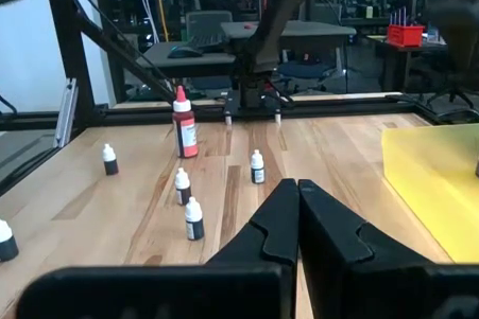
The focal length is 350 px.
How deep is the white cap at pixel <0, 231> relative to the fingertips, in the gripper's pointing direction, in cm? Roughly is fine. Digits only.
18
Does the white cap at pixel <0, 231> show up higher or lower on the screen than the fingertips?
lower
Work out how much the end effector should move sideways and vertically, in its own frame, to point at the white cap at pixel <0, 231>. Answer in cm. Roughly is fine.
27 to the left / 15 down
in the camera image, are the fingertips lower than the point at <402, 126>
yes
